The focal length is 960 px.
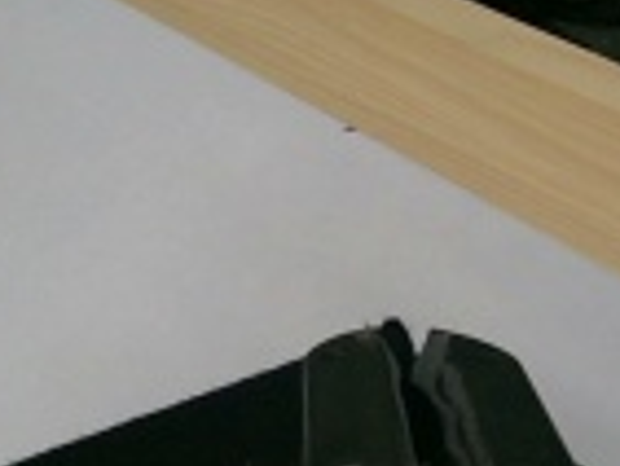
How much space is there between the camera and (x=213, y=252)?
0.992 feet

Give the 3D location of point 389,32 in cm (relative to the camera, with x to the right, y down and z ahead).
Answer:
(3.2, -8.0, 39.7)

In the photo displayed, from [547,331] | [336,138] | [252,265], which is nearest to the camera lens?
[547,331]

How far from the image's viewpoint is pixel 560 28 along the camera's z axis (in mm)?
1392

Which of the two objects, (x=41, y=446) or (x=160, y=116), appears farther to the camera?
(x=160, y=116)

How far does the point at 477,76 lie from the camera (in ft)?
1.22

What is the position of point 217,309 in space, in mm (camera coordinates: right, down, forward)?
(-28, 23, 287)

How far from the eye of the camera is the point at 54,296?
0.989 feet

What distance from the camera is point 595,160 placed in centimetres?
33.2

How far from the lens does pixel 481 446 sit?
8.3cm

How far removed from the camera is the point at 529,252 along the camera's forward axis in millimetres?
281

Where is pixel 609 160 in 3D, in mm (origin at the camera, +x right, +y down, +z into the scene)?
(102, -24, 331)

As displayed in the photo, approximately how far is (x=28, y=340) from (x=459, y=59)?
0.20 m

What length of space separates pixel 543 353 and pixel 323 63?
17.7cm

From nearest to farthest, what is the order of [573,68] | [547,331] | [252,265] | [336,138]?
[547,331] → [252,265] → [336,138] → [573,68]

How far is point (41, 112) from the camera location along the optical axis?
365 millimetres

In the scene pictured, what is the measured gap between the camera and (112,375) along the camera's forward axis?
10.89 inches

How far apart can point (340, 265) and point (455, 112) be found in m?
0.10

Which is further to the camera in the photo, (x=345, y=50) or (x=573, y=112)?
(x=345, y=50)

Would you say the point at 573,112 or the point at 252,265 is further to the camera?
the point at 573,112

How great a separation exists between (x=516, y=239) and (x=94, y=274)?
0.13 meters

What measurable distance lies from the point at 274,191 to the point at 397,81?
0.09 metres

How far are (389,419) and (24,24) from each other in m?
0.36
